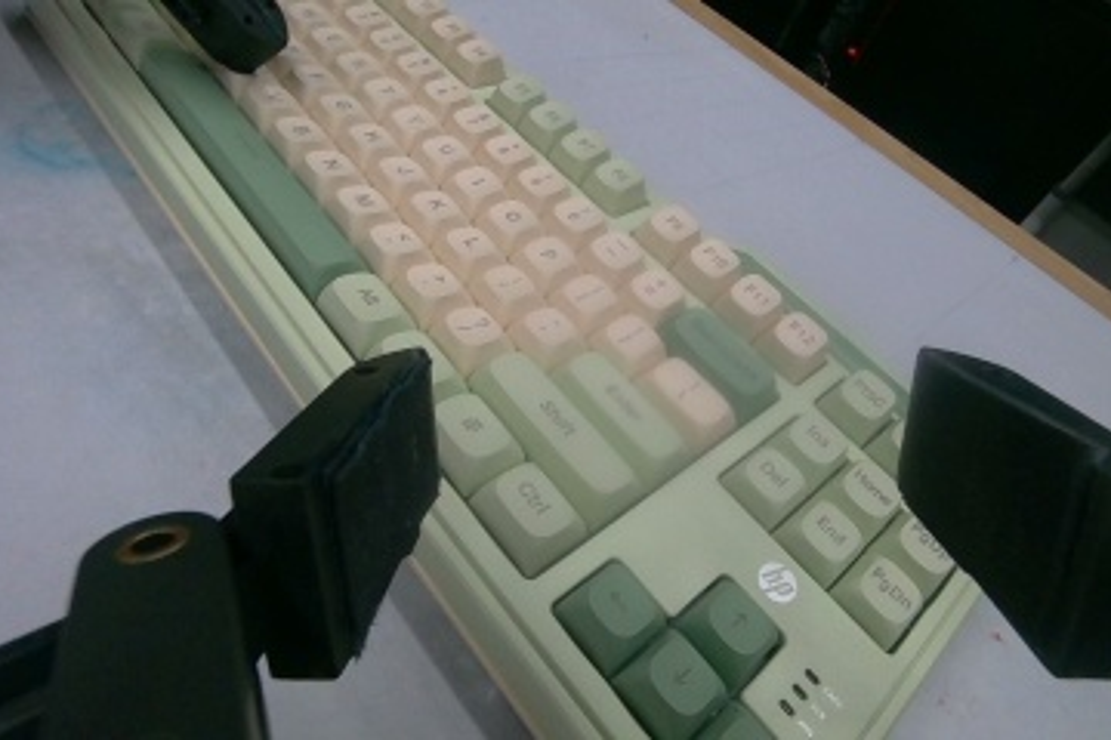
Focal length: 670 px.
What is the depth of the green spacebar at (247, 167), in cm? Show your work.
Actual size ≈ 1.8 cm
Opposite edges: (223, 186), (272, 148)
Size in pixels = √((272 - 223)² + (186 - 148)²) = 62 px
Distance = focal length · actual size / size in pixels = 670 · 1.8 / 62 = 19.5 cm
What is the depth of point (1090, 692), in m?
0.20
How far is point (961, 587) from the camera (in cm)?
17.4
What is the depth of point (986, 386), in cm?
8.3
